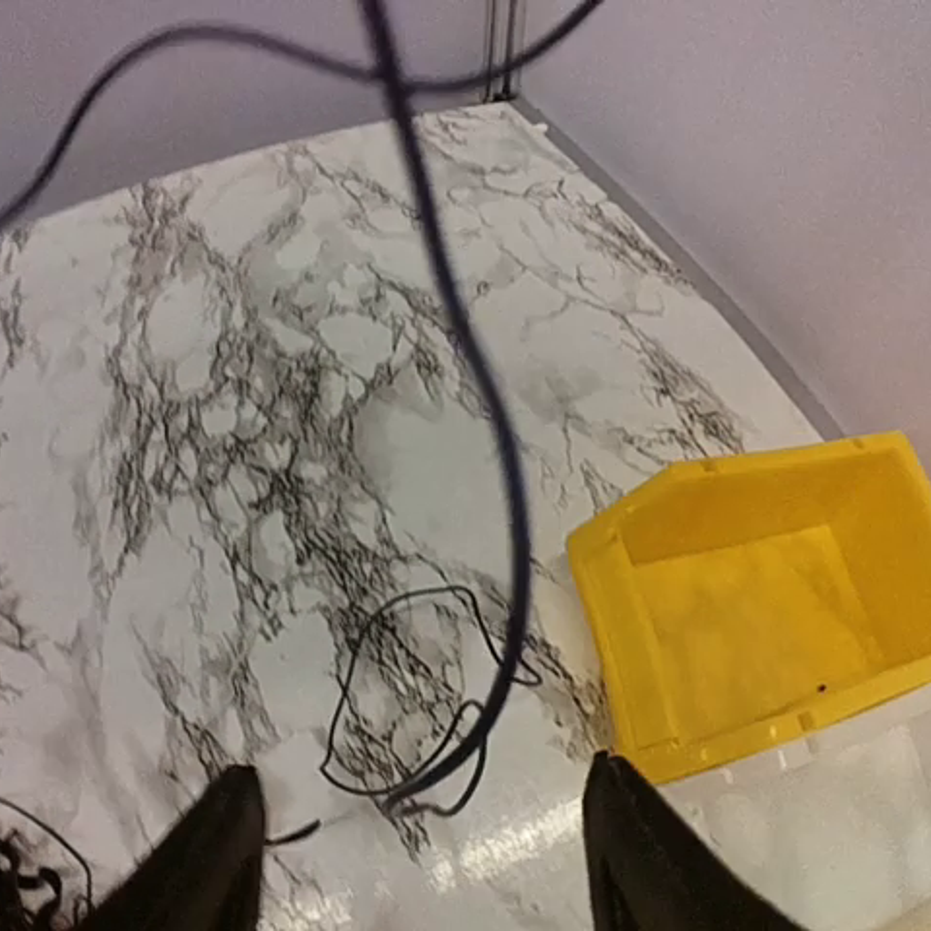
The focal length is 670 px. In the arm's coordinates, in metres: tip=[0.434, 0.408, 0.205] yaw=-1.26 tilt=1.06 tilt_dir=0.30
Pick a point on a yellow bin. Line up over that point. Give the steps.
Yellow bin: at (770, 592)
Going straight down, the gripper lands at: (416, 845)
Error right in the image ≈ 0.186 m
Error up in the image ≈ 0.111 m
Image right, in the arm's axes = (cos(yaw), sin(yaw)) = (cos(-1.26), sin(-1.26)) = (0.306, -0.952)
Image up, in the arm's axes = (-sin(yaw), cos(yaw)) = (0.952, 0.306)
Move = error right · image right + error up · image up = 0.186 · (0.306, -0.952) + 0.111 · (0.952, 0.306) = (0.163, -0.143) m
Goal = tip + move = (0.434, 0.408) + (0.163, -0.143) = (0.597, 0.265) m
Distance to move = √(0.163² + (-0.143)²) = 0.217 m
Lined up before the move (within 0.02 m)? 0.217 ≥ 0.02, so no
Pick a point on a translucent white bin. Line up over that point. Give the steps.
Translucent white bin: at (908, 819)
Going straight down, the gripper lands at: (416, 845)
Error right in the image ≈ 0.246 m
Error up in the image ≈ -0.023 m, after correcting for the viewing angle (in raw pixels, the point is above the landing spot)
Image right, in the arm's axes = (cos(yaw), sin(yaw)) = (cos(-1.26), sin(-1.26)) = (0.306, -0.952)
Image up, in the arm's axes = (-sin(yaw), cos(yaw)) = (0.952, 0.306)
Move = error right · image right + error up · image up = 0.246 · (0.306, -0.952) + (-0.023) · (0.952, 0.306) = (0.053, -0.241) m
Goal = tip + move = (0.434, 0.408) + (0.053, -0.241) = (0.487, 0.167) m
Distance to move = √(0.053² + (-0.241)²) = 0.247 m
Lined up before the move (within 0.02 m)? 0.247 ≥ 0.02, so no
